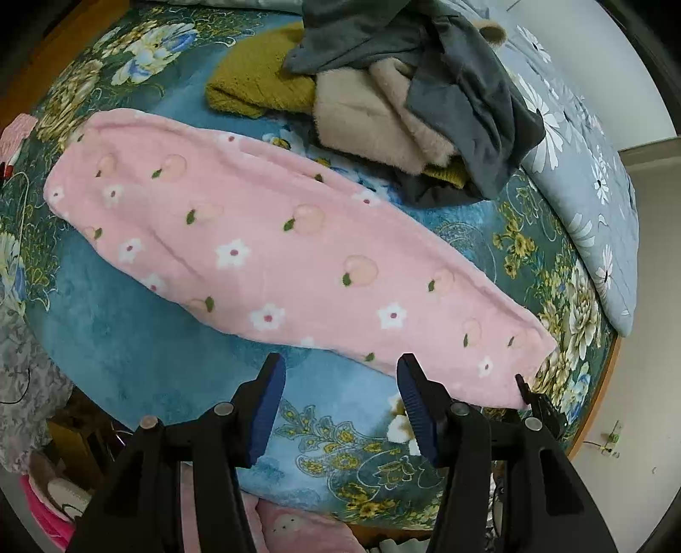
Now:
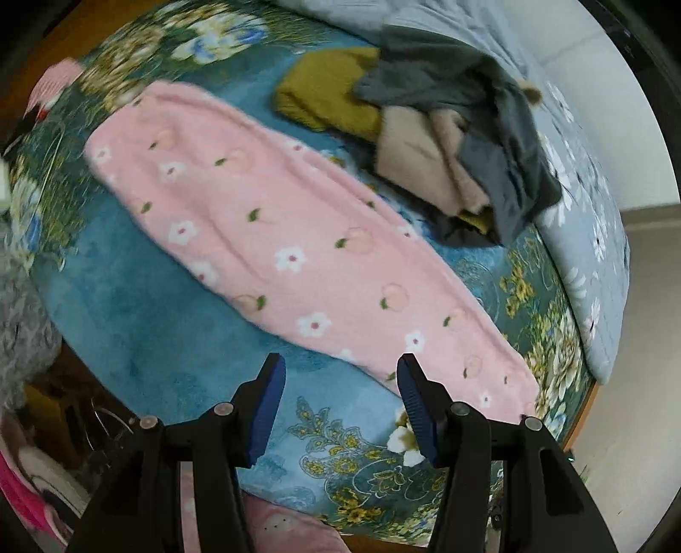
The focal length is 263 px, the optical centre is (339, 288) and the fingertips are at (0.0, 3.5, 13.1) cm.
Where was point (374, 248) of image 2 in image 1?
[327, 222]
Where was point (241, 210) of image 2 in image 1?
[179, 216]
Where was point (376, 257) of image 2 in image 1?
[330, 232]
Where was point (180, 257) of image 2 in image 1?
[132, 274]
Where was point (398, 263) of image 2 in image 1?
[358, 233]
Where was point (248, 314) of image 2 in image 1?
[202, 317]
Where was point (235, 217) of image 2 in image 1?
[174, 224]
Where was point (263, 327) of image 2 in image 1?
[220, 328]
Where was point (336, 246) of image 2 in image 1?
[283, 230]
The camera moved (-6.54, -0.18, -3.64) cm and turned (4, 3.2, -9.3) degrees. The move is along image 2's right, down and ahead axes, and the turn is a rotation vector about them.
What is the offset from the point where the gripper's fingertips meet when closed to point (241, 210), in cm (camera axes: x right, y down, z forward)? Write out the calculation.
Same point in image 1: (179, 216)
Lens distortion: too large to triangulate
Depth by eye: about 28.6 cm
Right of the camera: about -11.7 cm
Down from the camera: about -9.2 cm
From the fingertips = (right, down, depth) - fingertips = (-11.7, -9.2, 28.6) - (0.0, 3.5, 13.1) = (-11.7, -12.7, 15.5) cm
Would the fingertips close on that exact spot? no
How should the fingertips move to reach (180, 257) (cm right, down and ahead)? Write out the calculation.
Same point in image 1: (132, 274)
Lens distortion: too large to triangulate
Depth by eye: about 26.2 cm
Right of the camera: about -18.5 cm
Down from the camera: about -3.6 cm
From the fingertips = (right, down, depth) - fingertips = (-18.5, -3.6, 26.2) - (0.0, 3.5, 13.1) = (-18.5, -7.1, 13.1) cm
Would the fingertips close on that exact spot? no
